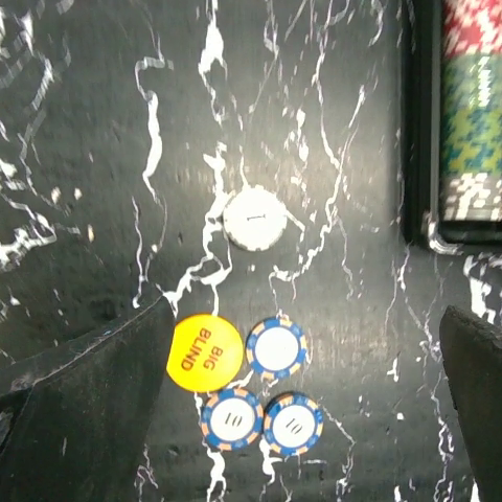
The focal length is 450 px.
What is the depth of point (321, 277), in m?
0.304
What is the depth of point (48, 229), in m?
0.260
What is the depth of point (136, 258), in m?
0.273
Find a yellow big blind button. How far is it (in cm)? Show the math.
Pixel: (206, 351)
Edge pixels: (199, 392), (214, 315)
Apparent size = √((214 - 199)² + (392 - 315)²) = 78 px
True size ≈ 4.9 cm
Distance from the camera = focal length · true size / apparent size = 450 · 4.9 / 78 = 28.3 cm
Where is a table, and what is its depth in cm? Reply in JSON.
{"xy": [63, 126], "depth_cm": 25.9}
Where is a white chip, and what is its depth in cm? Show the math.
Pixel: (254, 218)
Edge pixels: (232, 242), (276, 198)
Apparent size = √((276 - 232)² + (242 - 198)²) = 62 px
True size ≈ 3.9 cm
Distance from the camera = focal length · true size / apparent size = 450 · 3.9 / 62 = 28.3 cm
